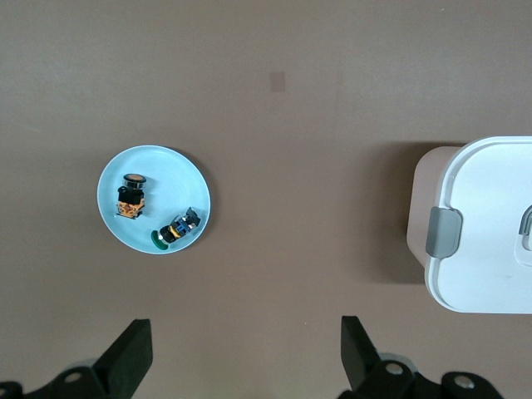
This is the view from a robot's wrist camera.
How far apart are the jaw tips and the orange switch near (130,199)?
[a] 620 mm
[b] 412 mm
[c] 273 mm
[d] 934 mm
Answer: b
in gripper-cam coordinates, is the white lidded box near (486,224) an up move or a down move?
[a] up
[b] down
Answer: a
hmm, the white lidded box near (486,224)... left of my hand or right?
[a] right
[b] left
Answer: a
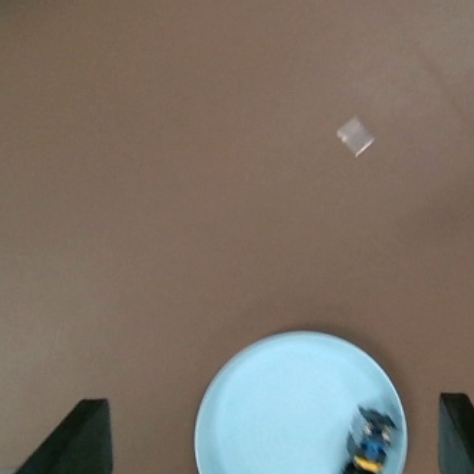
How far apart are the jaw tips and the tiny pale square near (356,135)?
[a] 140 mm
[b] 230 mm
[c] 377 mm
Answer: c
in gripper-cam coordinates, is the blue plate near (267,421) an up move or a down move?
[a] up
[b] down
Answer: b
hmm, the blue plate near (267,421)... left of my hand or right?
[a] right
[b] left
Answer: b
